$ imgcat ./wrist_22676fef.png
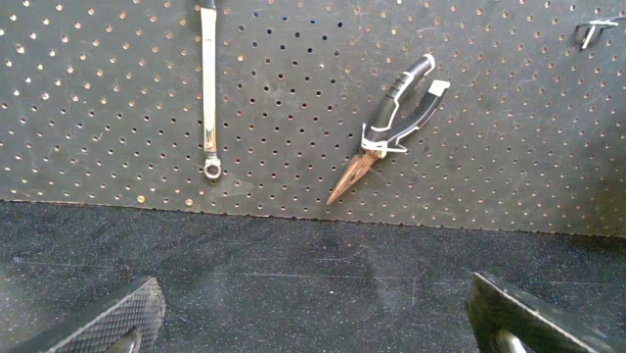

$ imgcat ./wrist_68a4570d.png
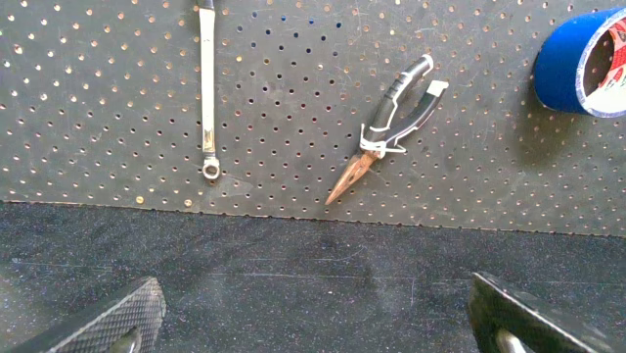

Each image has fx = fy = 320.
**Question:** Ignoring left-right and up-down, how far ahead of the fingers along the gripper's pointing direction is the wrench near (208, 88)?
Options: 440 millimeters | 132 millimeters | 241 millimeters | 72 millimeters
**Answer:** 241 millimeters

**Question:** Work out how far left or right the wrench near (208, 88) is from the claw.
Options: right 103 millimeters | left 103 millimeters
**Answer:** left 103 millimeters

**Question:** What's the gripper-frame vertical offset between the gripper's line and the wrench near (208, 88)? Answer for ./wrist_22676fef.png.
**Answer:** up 16 millimeters

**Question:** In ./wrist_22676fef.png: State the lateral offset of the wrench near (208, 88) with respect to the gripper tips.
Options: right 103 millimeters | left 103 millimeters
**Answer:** left 103 millimeters

